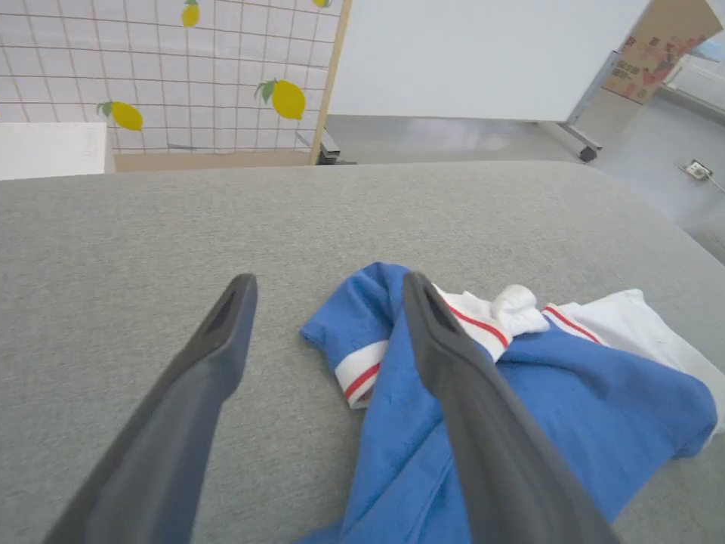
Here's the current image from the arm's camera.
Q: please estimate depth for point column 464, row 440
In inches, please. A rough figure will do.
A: 3
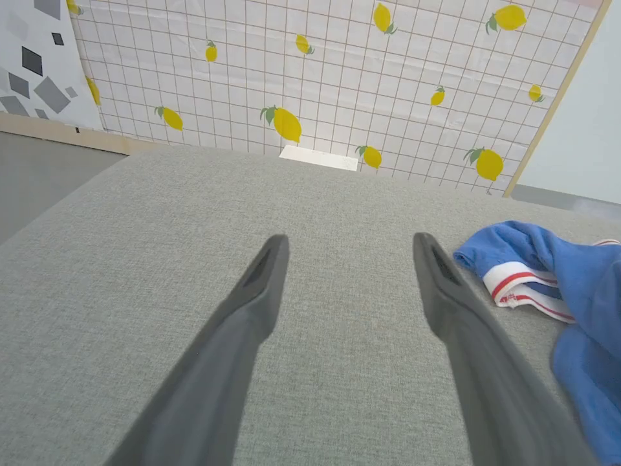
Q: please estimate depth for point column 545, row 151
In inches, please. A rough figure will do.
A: 38
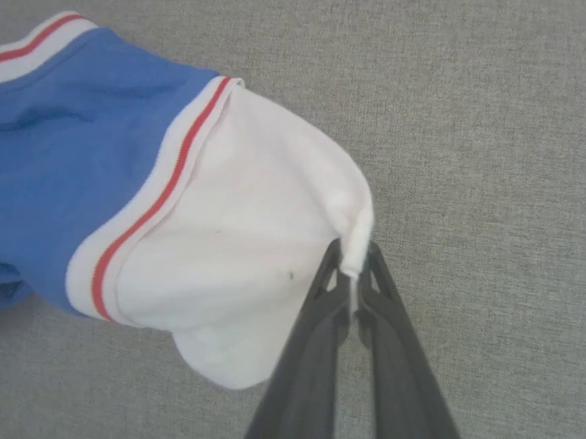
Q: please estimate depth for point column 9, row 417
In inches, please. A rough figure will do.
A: 8
